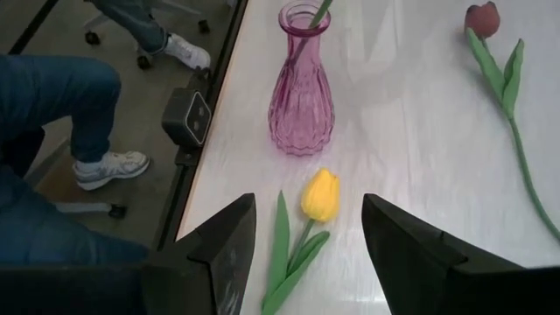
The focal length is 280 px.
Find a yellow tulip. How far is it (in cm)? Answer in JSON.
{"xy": [319, 194], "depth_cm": 25.8}
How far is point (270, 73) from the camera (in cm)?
36.8
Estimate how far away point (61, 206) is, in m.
1.228
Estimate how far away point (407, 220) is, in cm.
8.2
